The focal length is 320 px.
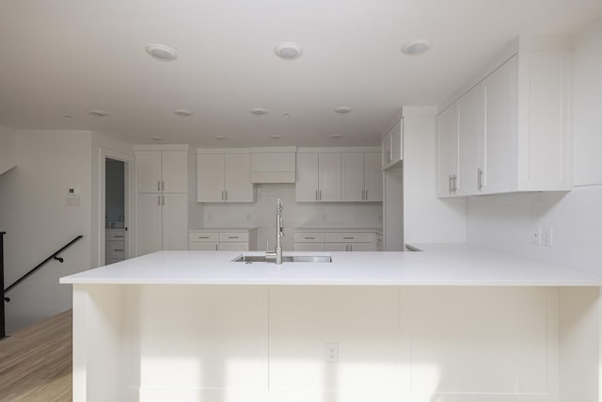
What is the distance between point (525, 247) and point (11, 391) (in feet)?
11.7

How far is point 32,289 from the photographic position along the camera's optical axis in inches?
161

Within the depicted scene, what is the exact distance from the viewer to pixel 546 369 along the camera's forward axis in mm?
1827

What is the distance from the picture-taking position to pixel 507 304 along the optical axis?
1.88 meters

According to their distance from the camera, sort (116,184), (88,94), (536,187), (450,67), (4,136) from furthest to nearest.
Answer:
(116,184), (4,136), (88,94), (450,67), (536,187)

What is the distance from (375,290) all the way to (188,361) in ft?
4.05

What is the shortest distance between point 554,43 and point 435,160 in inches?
57.0

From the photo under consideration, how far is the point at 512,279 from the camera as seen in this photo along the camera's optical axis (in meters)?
1.52

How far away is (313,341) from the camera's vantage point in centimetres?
195

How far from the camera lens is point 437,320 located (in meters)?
1.90

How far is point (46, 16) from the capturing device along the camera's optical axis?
1.67 metres

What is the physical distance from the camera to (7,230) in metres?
4.11

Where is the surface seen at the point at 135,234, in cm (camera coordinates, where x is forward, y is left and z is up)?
(507, 263, -54)

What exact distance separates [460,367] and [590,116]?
1.57m

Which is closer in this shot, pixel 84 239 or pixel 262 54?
pixel 262 54

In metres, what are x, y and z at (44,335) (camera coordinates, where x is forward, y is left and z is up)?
(2.93, 2.36, -1.24)

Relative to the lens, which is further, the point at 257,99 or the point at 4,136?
the point at 4,136

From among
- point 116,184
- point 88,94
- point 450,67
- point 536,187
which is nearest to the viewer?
point 536,187

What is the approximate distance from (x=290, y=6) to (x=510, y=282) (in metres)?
1.70

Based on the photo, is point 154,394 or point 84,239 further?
point 84,239

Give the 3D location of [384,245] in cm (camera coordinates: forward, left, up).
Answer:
(411, -108, -57)

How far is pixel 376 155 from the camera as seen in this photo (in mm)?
5266

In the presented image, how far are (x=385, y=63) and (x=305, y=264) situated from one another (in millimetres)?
1472
